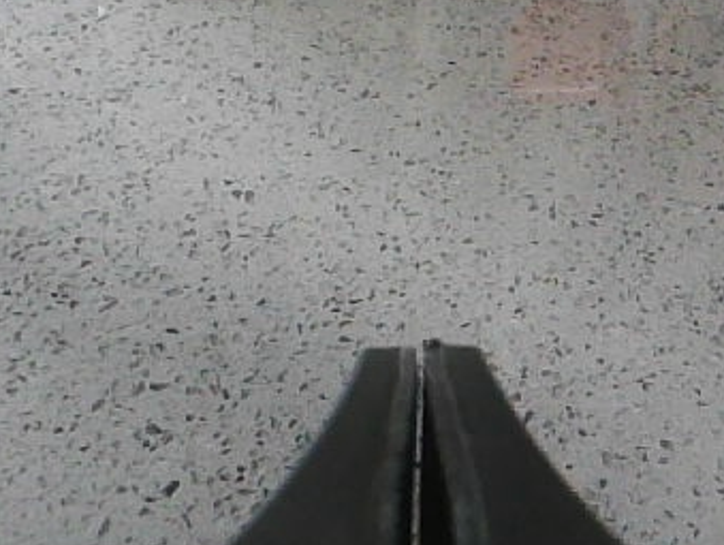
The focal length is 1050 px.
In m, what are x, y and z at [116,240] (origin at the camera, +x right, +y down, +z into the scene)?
(-0.062, -0.008, 0.271)

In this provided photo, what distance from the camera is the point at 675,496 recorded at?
24.1 centimetres

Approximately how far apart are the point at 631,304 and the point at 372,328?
67 mm

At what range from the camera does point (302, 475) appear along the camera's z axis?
0.087m

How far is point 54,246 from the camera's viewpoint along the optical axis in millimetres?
269

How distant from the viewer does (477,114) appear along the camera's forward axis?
30.4cm

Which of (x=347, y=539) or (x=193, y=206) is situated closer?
(x=347, y=539)

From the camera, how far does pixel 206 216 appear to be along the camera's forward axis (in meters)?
0.277

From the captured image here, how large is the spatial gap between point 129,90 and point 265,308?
8.3 centimetres

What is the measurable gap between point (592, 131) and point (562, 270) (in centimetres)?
5.2

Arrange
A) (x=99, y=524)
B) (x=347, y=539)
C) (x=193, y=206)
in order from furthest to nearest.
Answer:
1. (x=193, y=206)
2. (x=99, y=524)
3. (x=347, y=539)

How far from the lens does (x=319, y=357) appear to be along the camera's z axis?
0.255 m

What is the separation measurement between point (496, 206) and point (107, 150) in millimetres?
106

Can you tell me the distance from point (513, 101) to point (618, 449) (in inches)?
4.39

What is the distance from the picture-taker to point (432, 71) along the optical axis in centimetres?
31.3

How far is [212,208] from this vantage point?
278mm

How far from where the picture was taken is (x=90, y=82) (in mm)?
300

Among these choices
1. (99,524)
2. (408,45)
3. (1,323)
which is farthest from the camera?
(408,45)

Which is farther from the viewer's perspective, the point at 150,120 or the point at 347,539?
the point at 150,120

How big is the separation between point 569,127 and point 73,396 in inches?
6.11

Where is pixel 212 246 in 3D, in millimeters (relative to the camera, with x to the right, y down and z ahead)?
(-38, -7, 272)

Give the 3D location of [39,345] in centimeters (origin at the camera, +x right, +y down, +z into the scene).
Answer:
(-7.5, 1.6, 25.3)
